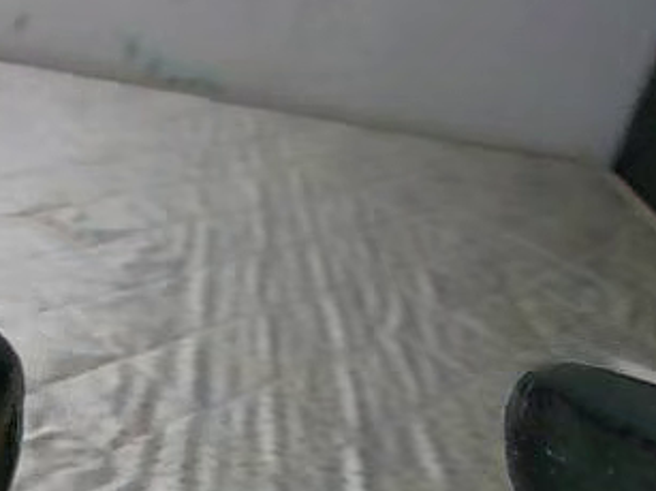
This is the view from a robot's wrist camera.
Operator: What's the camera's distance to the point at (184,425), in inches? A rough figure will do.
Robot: 27 inches
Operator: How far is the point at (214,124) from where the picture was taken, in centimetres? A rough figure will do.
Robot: 135 centimetres
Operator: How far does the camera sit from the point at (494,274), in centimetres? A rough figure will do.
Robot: 111 centimetres
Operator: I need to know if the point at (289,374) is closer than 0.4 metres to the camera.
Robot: No
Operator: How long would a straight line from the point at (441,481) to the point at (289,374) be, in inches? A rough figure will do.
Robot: 7 inches
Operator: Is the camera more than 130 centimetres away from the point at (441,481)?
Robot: No
